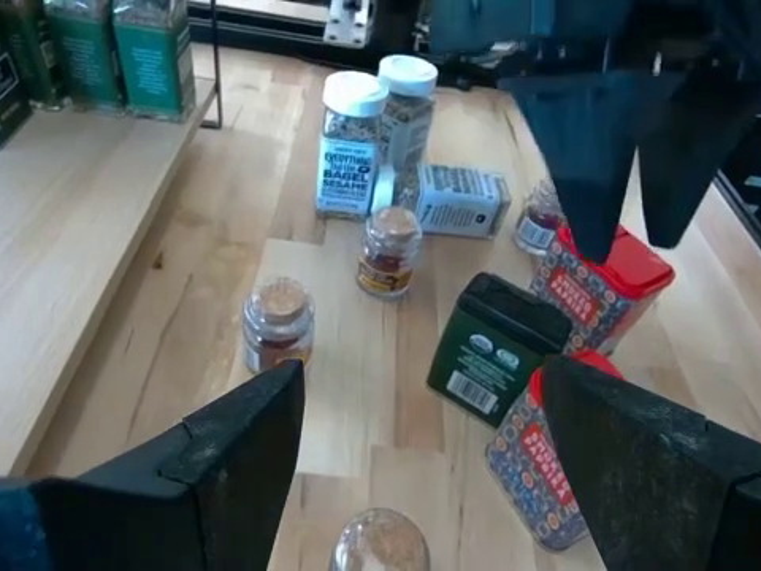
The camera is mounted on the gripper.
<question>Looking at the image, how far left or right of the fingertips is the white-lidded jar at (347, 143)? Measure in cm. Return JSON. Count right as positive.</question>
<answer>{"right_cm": -2.8}</answer>
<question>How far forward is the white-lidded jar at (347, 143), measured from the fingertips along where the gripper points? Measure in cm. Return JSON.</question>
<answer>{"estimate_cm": 28.8}</answer>
